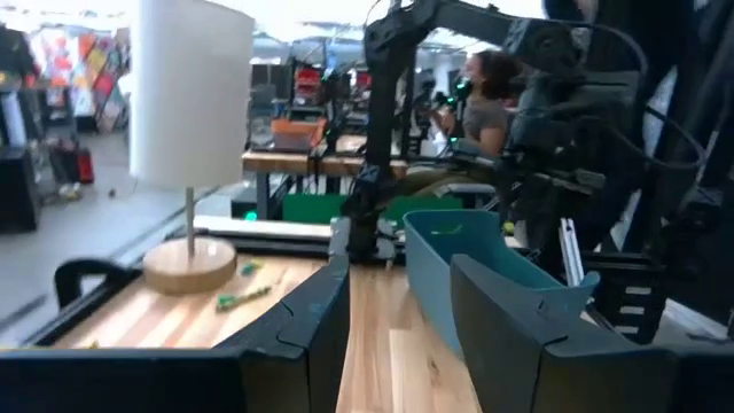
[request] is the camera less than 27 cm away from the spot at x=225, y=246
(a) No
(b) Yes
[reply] (a)
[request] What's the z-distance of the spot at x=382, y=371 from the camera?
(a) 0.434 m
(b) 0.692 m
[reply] (a)
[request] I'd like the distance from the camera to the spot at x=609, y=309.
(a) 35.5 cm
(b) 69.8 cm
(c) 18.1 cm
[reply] (b)
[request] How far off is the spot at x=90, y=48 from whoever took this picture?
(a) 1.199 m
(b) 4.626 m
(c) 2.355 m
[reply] (b)
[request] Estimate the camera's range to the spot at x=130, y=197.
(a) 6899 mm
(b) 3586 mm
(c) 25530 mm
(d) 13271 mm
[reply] (b)
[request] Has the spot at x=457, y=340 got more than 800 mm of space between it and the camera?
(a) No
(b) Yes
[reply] (a)
